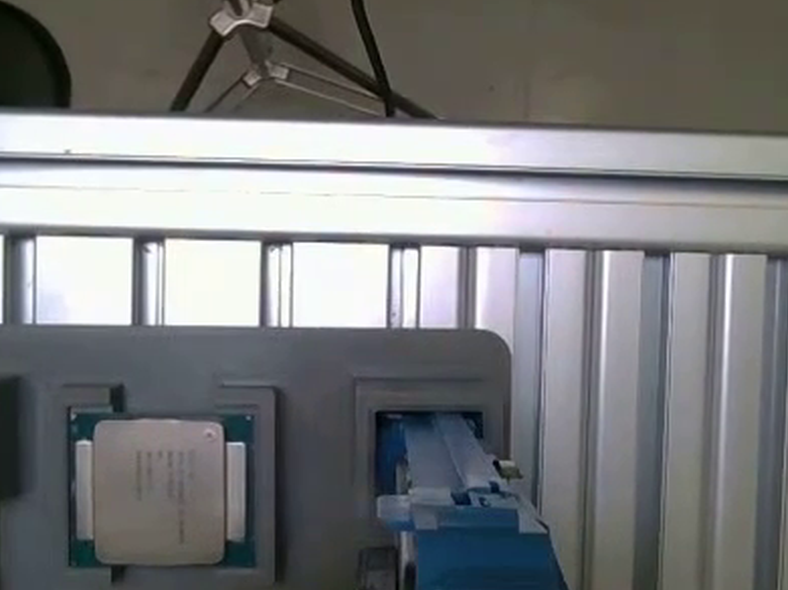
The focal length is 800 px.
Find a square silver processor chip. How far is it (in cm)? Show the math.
Location: (158, 465)
Edges: (159, 419), (159, 564)
Size in pixels = 564 - 419 = 145 px
Actual size ~ 4.1 cm
Distance = focal length * actual size / size in pixels = 800 * 4.1 / 145 = 22.6 cm
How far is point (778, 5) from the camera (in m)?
1.09
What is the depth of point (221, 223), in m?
0.25
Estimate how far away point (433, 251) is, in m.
0.26
